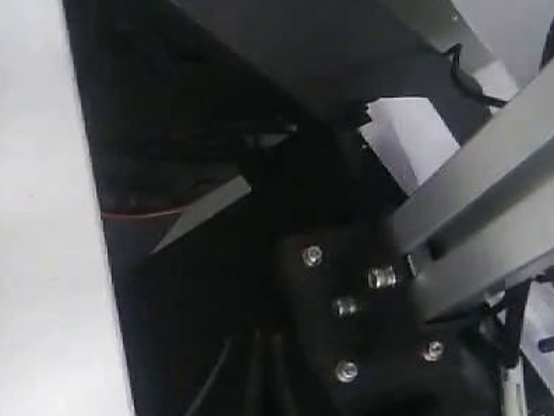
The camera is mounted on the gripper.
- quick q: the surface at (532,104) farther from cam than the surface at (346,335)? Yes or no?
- no
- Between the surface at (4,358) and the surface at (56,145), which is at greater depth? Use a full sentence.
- Checking the surface at (4,358) against the surface at (56,145), the farther from the camera turns out to be the surface at (56,145).
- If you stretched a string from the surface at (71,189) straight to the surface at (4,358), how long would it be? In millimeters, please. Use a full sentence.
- The real-world distance between the surface at (71,189) and the surface at (4,358) is approximately 75 mm.
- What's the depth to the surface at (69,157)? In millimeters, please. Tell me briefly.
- The surface at (69,157) sits 301 mm from the camera.
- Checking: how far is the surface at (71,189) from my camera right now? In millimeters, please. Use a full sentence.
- The camera's distance to the surface at (71,189) comes out to 296 mm.
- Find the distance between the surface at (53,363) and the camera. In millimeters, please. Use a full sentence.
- The estimated depth of the surface at (53,363) from the camera is 265 mm.
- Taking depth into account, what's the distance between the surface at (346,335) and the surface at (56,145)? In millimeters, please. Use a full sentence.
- The segment joining the surface at (346,335) and the surface at (56,145) has a length of 152 mm.
